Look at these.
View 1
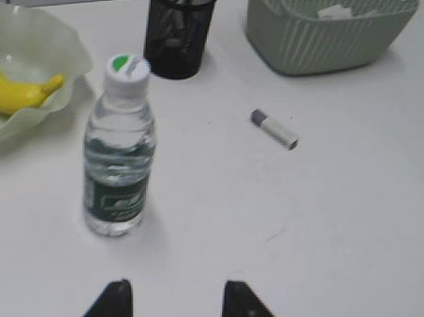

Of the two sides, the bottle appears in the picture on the left.
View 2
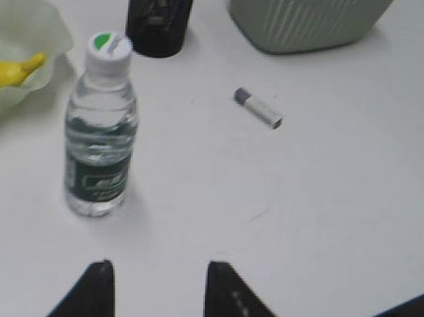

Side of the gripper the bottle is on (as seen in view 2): left
